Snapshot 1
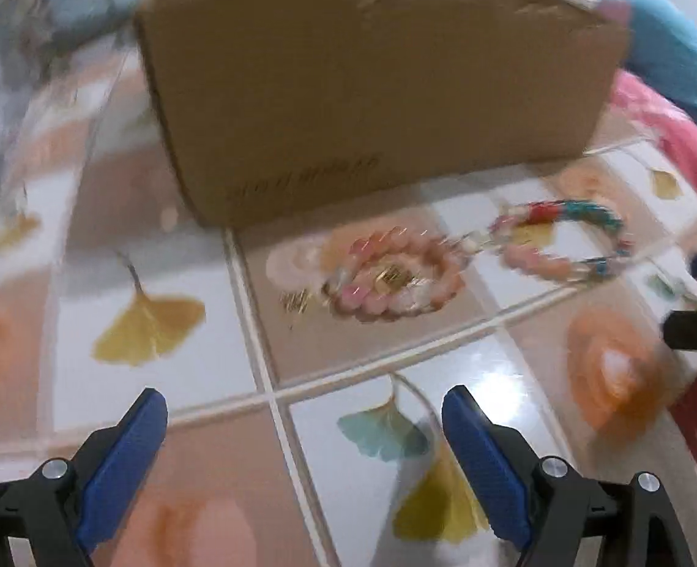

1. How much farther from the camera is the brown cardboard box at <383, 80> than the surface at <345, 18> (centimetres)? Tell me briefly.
The brown cardboard box at <383, 80> is 3.1cm farther back.
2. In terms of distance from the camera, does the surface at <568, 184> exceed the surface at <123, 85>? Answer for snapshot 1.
no
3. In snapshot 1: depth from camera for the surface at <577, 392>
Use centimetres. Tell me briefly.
The camera is 14.8cm from the surface at <577, 392>.
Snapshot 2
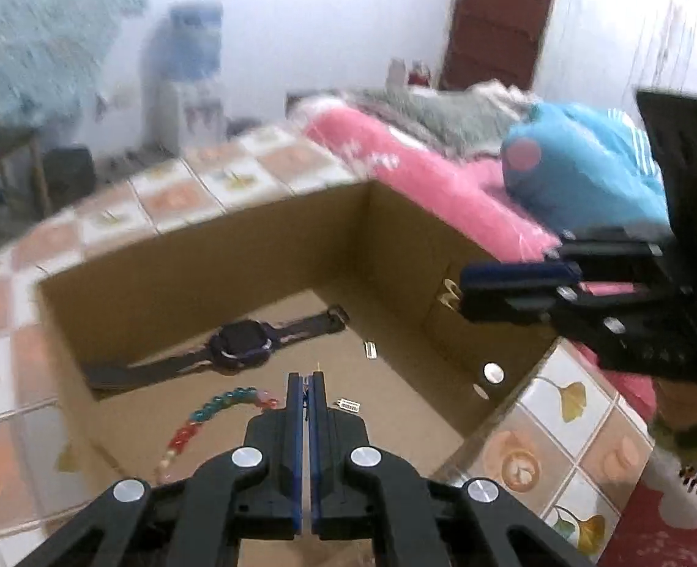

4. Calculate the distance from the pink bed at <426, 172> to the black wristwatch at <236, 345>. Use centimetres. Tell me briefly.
That's roughly 42.4cm.
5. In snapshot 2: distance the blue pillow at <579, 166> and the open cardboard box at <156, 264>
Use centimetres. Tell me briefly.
59.3cm
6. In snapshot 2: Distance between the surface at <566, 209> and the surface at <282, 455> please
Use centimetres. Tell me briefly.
It comes to 61.1cm.
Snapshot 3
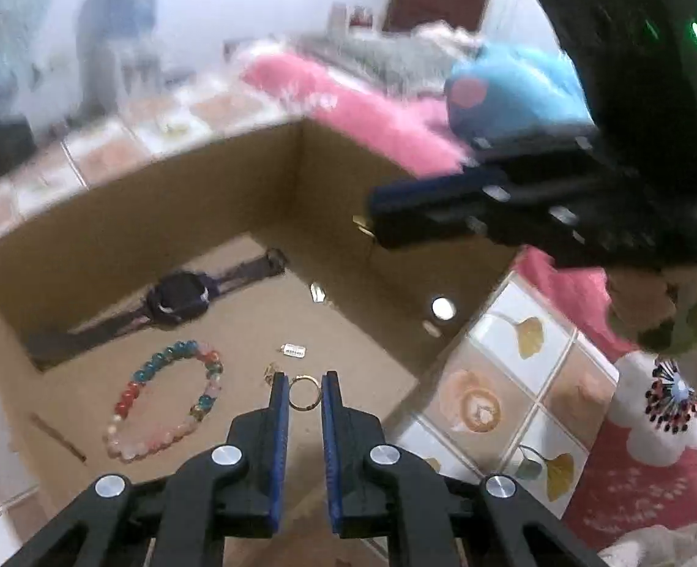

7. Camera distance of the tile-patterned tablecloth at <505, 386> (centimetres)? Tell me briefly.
30.9cm or so.
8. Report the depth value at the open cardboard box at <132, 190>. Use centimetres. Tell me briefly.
Its depth is about 21.2cm.
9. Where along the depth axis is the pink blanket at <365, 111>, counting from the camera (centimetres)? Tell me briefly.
I'd estimate 53.7cm.
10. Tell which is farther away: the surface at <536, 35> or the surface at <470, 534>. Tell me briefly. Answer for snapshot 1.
It's the surface at <536, 35>.
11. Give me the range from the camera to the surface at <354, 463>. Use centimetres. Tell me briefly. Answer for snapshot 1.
Estimated at 12.9cm.
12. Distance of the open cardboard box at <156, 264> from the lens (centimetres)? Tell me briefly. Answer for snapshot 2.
I'd estimate 24.1cm.
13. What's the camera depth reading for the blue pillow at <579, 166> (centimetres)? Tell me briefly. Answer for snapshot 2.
Close to 49.8cm.
